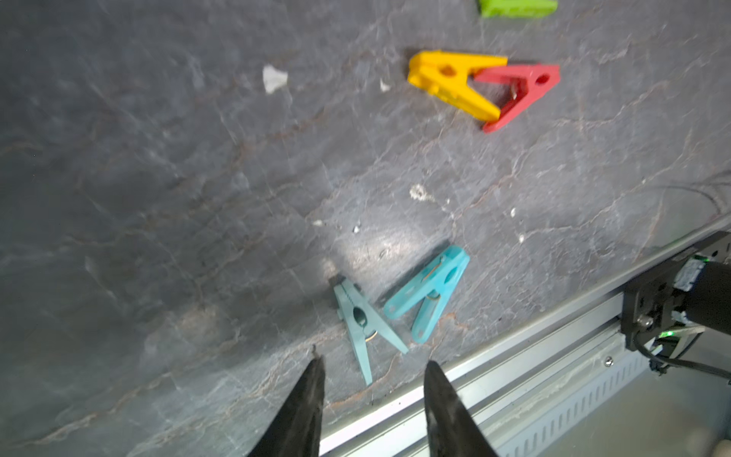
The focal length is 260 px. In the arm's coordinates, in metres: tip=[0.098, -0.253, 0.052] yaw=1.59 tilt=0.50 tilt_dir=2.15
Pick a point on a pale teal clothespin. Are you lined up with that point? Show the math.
Pale teal clothespin: at (362, 317)
Spot straight below the gripper: (344, 325)
Offset right in the picture ≈ 0.010 m
Offset up in the picture ≈ 0.000 m
Picture right, in the arm's axes = (cos(yaw), sin(yaw)) = (cos(1.59), sin(1.59)) = (-0.019, 1.000)
Picture up, in the arm's axes = (-sin(yaw), cos(yaw)) = (-1.000, -0.019)
Move = offset right × picture right + offset up × picture up = 0.010 × (-0.019, 1.000) + 0.000 × (-1.000, -0.019) = (0.000, 0.010) m
Target = tip + move = (0.098, -0.253) + (0.000, 0.010) = (0.098, -0.243) m
Distance to move = √(0.000² + 0.010²) = 0.010 m
Lined up (within 0.02 m)? 0.010 < 0.02, so yes
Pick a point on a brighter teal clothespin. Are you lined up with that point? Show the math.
Brighter teal clothespin: at (431, 285)
Spot straight below the gripper: (344, 325)
Offset right in the picture ≈ 0.049 m
Offset up in the picture ≈ 0.011 m
Picture right, in the arm's axes = (cos(yaw), sin(yaw)) = (cos(1.59), sin(1.59)) = (-0.019, 1.000)
Picture up, in the arm's axes = (-sin(yaw), cos(yaw)) = (-1.000, -0.019)
Move = offset right × picture right + offset up × picture up = 0.049 × (-0.019, 1.000) + 0.011 × (-1.000, -0.019) = (-0.012, 0.049) m
Target = tip + move = (0.098, -0.253) + (-0.012, 0.049) = (0.086, -0.204) m
Distance to move = √((-0.012)² + 0.049²) = 0.050 m
Lined up (within 0.02 m)? 0.050 ≥ 0.02, so no
